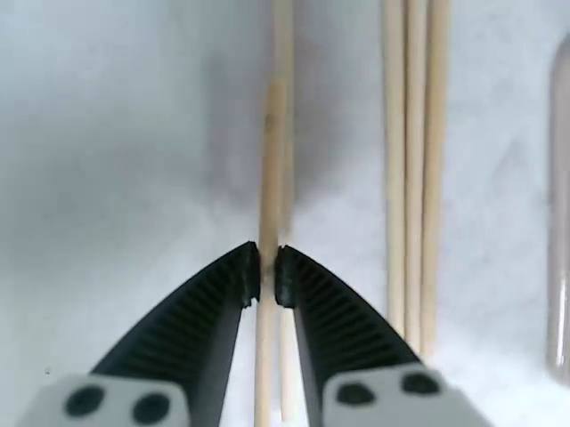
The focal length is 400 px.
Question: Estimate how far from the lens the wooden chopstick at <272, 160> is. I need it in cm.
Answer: The depth is 14.8 centimetres.

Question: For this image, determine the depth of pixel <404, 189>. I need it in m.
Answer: About 0.164 metres.

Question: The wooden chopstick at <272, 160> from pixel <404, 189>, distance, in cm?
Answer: About 5.7 centimetres apart.

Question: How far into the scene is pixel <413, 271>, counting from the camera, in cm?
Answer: About 17.1 centimetres from the camera.

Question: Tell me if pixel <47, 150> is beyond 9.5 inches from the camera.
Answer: Nope.

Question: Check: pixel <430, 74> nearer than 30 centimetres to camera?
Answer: Yep.

